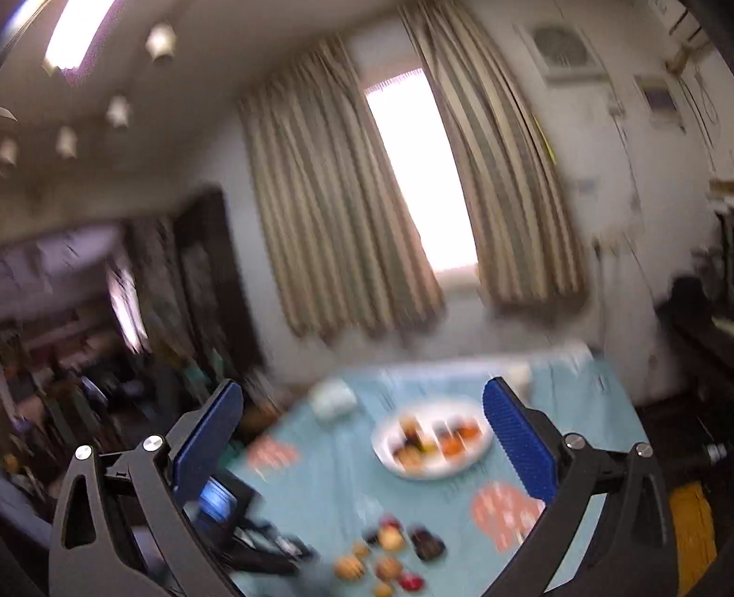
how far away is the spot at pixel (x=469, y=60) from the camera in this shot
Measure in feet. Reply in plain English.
Relative to the camera, the spot at pixel (x=469, y=60) sits at a depth of 2.8 ft.

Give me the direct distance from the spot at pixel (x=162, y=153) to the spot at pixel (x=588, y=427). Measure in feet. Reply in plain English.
The distance of the spot at pixel (x=162, y=153) from the spot at pixel (x=588, y=427) is about 9.5 ft.

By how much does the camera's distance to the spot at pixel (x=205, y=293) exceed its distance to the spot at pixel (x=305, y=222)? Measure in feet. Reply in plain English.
The depth gap between the spot at pixel (x=305, y=222) and the farther spot at pixel (x=205, y=293) is 1.1 ft.

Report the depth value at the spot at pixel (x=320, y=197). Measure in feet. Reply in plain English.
Relative to the camera, the spot at pixel (x=320, y=197) sits at a depth of 4.4 ft.

